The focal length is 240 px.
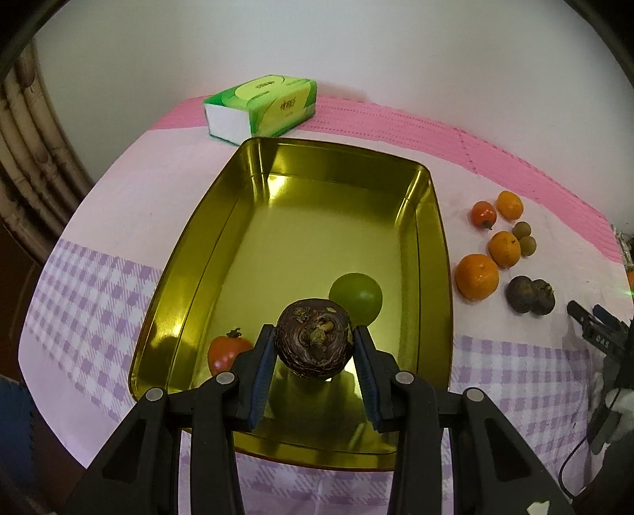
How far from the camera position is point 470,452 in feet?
0.143

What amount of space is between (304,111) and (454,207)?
0.240m

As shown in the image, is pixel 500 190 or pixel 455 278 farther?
pixel 500 190

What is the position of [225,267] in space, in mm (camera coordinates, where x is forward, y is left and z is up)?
(186, 72, 1)

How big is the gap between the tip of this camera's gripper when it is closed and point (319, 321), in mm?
26

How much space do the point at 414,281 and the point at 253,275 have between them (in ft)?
0.425

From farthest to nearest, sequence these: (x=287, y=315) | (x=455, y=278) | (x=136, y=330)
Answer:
(x=455, y=278), (x=136, y=330), (x=287, y=315)

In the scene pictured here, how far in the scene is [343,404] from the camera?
5.57 inches

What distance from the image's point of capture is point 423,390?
68 mm

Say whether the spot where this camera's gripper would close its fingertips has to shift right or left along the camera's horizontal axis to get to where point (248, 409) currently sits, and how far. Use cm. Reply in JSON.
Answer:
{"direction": "left", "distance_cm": 2.1}

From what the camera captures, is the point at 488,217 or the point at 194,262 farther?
the point at 488,217

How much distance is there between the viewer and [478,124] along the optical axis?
1.072 ft

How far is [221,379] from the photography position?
7.5cm

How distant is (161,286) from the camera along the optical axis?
128mm

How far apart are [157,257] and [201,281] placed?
59 mm

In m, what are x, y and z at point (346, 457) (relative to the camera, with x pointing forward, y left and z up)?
(0.119, -0.019, -0.119)

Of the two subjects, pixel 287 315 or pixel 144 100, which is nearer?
pixel 287 315

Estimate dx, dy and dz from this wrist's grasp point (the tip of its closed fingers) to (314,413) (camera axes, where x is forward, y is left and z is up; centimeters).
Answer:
(0.7, 0.1, -5.8)

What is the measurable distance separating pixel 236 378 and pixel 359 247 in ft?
0.498

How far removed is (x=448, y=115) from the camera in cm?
33.7

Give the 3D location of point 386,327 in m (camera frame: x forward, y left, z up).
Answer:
(0.170, -0.051, -0.042)

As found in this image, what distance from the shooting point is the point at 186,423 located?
0.203 ft

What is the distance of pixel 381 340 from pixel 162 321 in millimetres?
150

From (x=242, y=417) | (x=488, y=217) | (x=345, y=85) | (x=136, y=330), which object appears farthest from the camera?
(x=345, y=85)

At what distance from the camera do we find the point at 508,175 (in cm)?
29.6

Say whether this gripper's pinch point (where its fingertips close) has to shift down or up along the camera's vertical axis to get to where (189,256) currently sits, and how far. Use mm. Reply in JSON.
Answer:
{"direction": "up", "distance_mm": 44}

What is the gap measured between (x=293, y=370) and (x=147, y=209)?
23.8 centimetres
